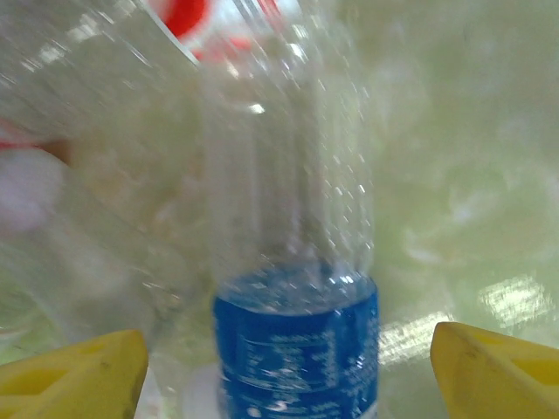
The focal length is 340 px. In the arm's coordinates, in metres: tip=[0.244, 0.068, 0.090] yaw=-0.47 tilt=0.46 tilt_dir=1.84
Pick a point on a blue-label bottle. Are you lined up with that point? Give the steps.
Blue-label bottle: pixel (295, 349)
Spot straight below the gripper: (306, 315)
Offset right in the picture ≈ -0.004 m
Offset up in the picture ≈ -0.011 m
Picture right, in the arm's axes = (cos(yaw), sin(yaw)) = (cos(-0.47), sin(-0.47)) = (0.892, -0.453)
Picture up, in the arm's axes = (-sin(yaw), cos(yaw)) = (0.453, 0.892)
Move = offset right * picture right + offset up * picture up = -0.004 * (0.892, -0.453) + (-0.011) * (0.453, 0.892) = (-0.009, -0.008) m
Goal = tip + move = (0.244, 0.068) + (-0.009, -0.008) = (0.235, 0.060) m
Distance to move = sqrt((-0.009)^2 + (-0.008)^2) = 0.012 m
Lined up (within 0.02 m)? 0.012 < 0.02, so yes
